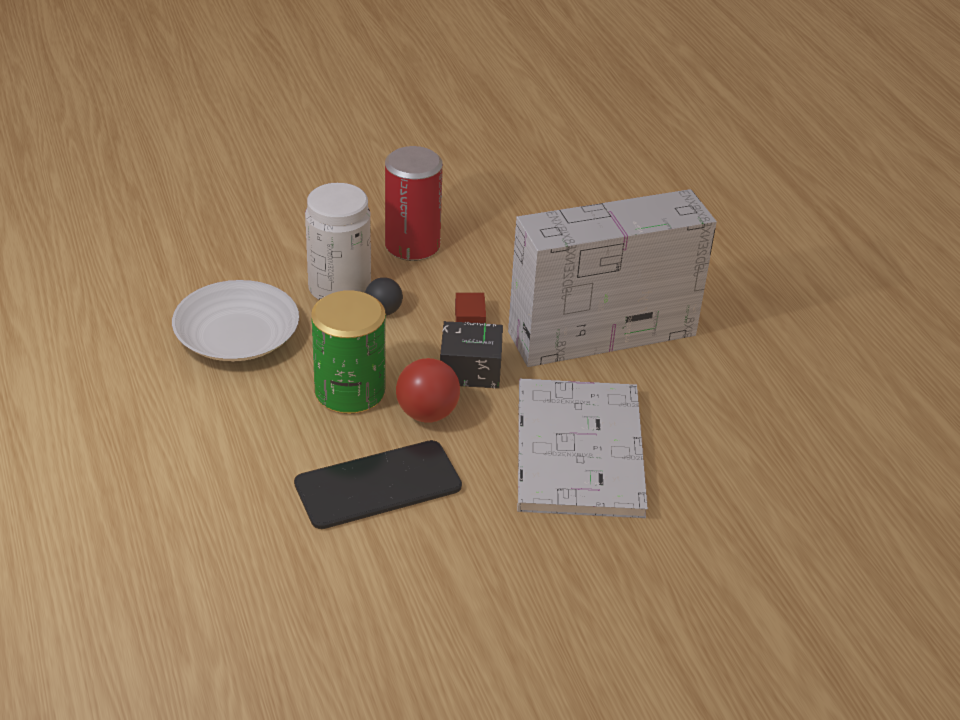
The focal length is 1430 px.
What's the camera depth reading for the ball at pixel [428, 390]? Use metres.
1.43 m
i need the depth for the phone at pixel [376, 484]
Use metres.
1.39 m
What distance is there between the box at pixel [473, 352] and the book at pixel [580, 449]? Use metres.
0.16 m
